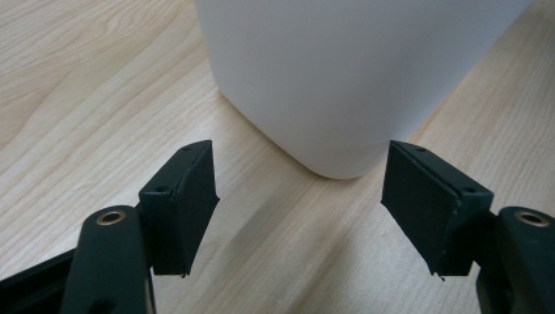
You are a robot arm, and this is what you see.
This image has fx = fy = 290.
A string stretched from the surface at (325, 83) to the surface at (80, 199) would measure 0.117 m.
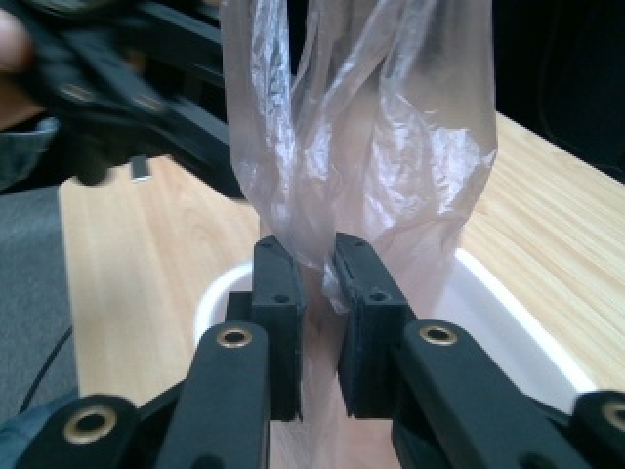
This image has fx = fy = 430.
A string stretched from the surface at (135, 299) to the surface at (131, 380) would measure 0.076 m.
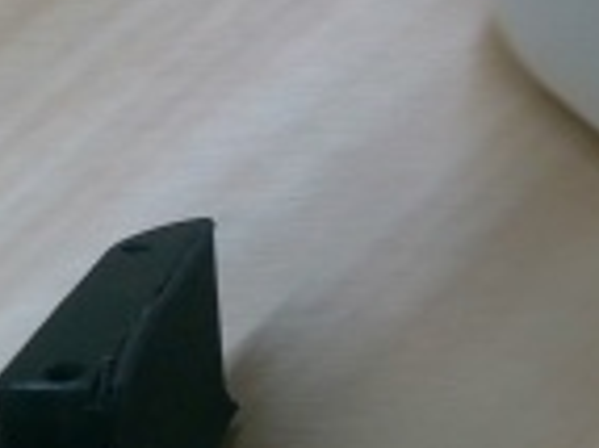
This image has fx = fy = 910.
A string stretched from the surface at (404, 240) to the surface at (282, 90) would measure 0.028 m.
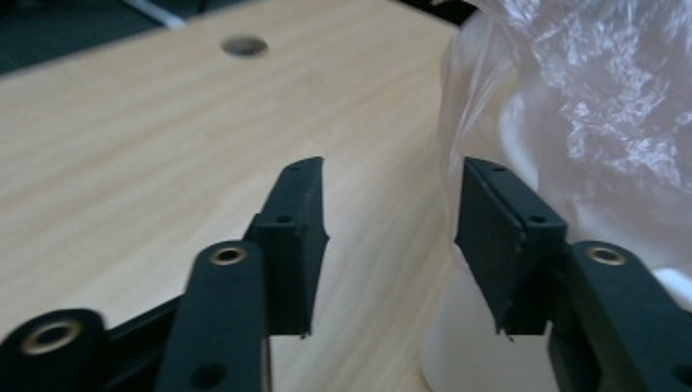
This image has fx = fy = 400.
A string stretched from the surface at (92, 151) to the surface at (304, 350) would measure 0.222 m.
